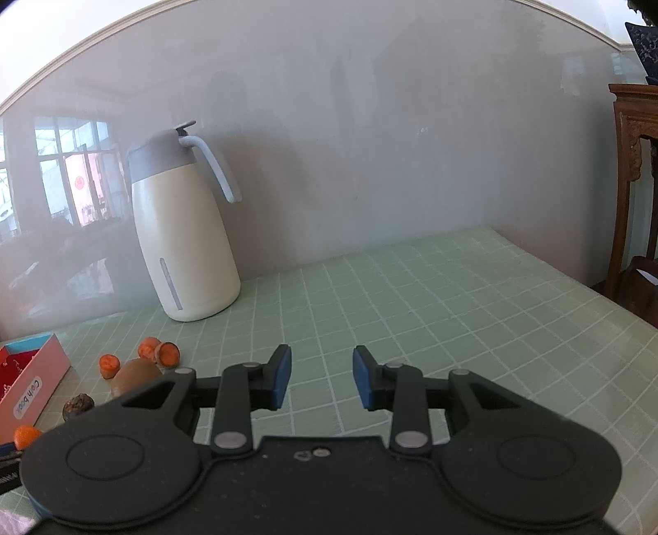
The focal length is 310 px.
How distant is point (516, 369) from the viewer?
21.3cm

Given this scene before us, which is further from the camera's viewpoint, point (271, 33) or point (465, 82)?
point (465, 82)

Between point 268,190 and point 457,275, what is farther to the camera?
point 268,190

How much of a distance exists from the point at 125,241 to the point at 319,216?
0.352 metres

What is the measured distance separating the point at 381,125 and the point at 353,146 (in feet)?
0.199

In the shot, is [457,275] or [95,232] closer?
[457,275]

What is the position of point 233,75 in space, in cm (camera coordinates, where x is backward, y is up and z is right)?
(-40.4, 30.7, -15.0)

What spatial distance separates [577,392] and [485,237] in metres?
0.364

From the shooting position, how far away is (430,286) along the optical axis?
37.4cm

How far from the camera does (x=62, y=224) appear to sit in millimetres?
424

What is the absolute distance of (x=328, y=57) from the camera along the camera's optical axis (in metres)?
0.415

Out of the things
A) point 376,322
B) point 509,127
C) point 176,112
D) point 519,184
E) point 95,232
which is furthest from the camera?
point 519,184

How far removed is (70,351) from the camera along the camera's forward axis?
0.362 metres

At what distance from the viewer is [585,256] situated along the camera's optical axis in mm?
629

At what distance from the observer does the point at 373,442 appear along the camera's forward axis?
5.6 cm

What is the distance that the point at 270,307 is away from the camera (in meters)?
0.396

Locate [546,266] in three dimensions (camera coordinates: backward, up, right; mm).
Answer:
(-369, 5, 318)

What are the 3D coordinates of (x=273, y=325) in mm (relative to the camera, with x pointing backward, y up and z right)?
(-355, -69, -66)

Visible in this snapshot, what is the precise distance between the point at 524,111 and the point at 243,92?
54.6 cm

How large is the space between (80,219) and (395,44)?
0.646 metres

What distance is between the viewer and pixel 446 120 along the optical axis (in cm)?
47.5

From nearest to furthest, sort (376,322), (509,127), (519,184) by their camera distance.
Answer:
(376,322)
(509,127)
(519,184)

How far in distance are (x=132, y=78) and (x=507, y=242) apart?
0.701 m
